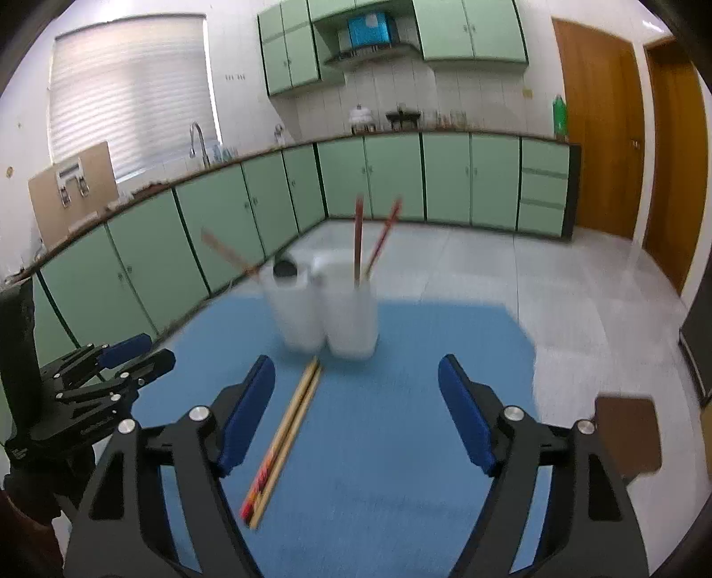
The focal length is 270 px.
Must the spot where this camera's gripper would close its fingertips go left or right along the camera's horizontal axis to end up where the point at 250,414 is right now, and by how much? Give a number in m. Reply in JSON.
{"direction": "left", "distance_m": 0.039}

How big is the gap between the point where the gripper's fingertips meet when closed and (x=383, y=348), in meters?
0.250

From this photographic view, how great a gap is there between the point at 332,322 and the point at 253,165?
166.1 cm

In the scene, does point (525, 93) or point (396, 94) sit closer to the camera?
point (525, 93)

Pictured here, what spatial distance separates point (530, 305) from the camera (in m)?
1.136

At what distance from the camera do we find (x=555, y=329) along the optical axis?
97.3 cm

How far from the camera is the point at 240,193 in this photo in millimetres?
1549

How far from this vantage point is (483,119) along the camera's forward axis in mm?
1817

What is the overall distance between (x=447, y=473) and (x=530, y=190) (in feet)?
6.441

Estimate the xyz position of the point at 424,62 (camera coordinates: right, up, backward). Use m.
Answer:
(0.506, 1.715, -1.465)

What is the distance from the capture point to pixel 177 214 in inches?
47.84

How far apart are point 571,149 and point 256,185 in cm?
217.5

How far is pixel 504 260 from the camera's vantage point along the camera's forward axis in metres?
1.516

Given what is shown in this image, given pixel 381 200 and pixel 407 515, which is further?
pixel 381 200

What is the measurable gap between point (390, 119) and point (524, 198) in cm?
123.3

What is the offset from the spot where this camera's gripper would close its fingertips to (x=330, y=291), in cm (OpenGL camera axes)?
(-3.0, 3.6, -17.4)

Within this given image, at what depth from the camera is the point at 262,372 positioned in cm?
10.3

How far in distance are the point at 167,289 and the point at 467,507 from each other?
1.573 m

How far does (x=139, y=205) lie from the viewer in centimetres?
99.6

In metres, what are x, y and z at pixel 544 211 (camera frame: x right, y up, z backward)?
(1.356, 0.573, -1.572)

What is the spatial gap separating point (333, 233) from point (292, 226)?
1.134ft

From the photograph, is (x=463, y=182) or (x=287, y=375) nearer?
(x=287, y=375)

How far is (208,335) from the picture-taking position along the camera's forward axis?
0.442 meters

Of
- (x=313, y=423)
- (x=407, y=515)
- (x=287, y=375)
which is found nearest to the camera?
(x=407, y=515)

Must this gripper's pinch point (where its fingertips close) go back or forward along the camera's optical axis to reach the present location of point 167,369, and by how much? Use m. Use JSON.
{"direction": "forward", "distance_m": 0.037}

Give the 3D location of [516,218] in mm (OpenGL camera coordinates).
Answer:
(1177, 535, -1714)

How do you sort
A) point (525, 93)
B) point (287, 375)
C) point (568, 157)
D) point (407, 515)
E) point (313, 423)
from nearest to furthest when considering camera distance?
1. point (407, 515)
2. point (313, 423)
3. point (287, 375)
4. point (568, 157)
5. point (525, 93)
